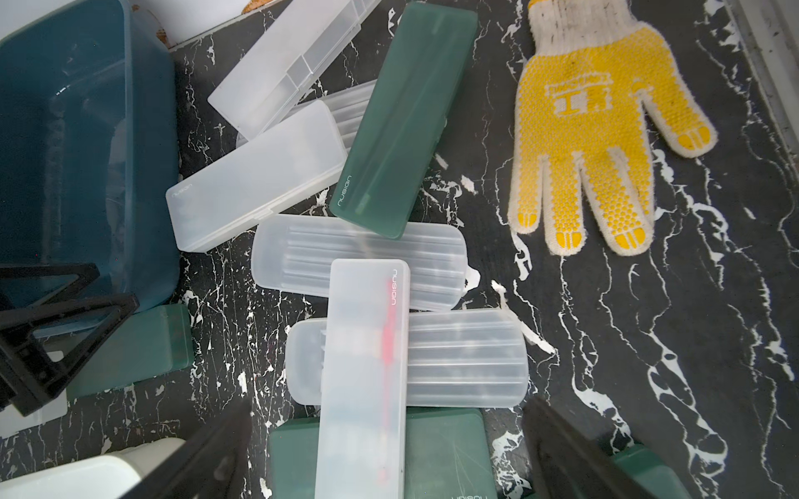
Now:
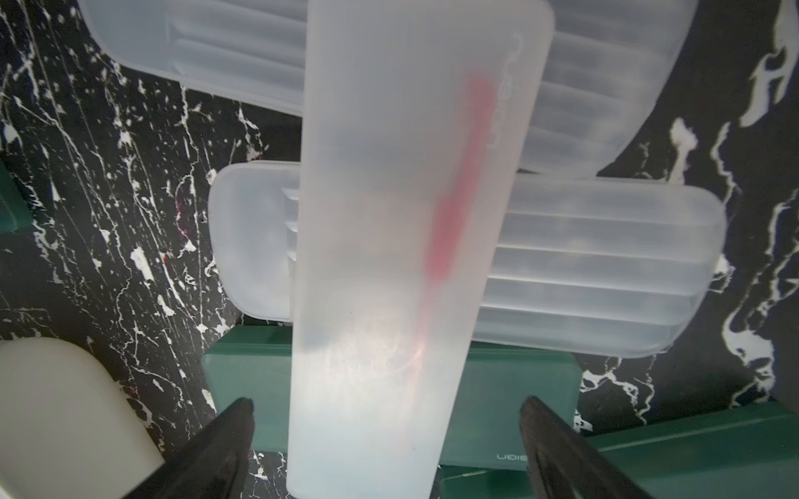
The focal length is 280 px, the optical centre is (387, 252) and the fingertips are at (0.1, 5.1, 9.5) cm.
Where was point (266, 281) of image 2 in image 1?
[309, 383]
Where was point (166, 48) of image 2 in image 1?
[279, 278]
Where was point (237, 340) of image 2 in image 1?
[289, 425]
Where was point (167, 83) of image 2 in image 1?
[274, 290]
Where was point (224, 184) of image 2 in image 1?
[293, 332]
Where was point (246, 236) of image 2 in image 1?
[301, 358]
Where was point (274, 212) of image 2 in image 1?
[315, 343]
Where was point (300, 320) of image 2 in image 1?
[324, 407]
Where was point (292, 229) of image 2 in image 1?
[323, 349]
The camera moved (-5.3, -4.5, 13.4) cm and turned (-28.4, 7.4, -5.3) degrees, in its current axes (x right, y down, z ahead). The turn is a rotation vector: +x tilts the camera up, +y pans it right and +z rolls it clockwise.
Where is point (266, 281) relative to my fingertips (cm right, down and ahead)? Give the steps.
In image 1: (309, 383)
Lens distortion: small, but non-square pixels can throw off triangulation
Depth ≈ 14.2 cm
Right of the camera = (x − centre x) × depth / focal length = (266 − 387) × 14.2 / 280 = -6.1 cm
Down from the camera = (y − centre y) × depth / focal length = (281 − 252) × 14.2 / 280 = 1.5 cm
From the fingertips = (right, down, depth) − fingertips = (-6.1, 1.5, 14.2) − (0.1, 5.1, 9.5) = (-6.2, -3.6, 4.7) cm
Between the fingers? no
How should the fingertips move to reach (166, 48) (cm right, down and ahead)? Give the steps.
In image 1: (279, 278)
Lens distortion: small, but non-square pixels can throw off triangulation
Depth ≈ 11.4 cm
Right of the camera ≈ -9.0 cm
Down from the camera ≈ -7.8 cm
From the fingertips = (right, down, depth) − fingertips = (-9.0, -7.8, 11.4) − (0.1, 5.1, 9.5) = (-9.1, -12.9, 1.9) cm
Between the fingers? no
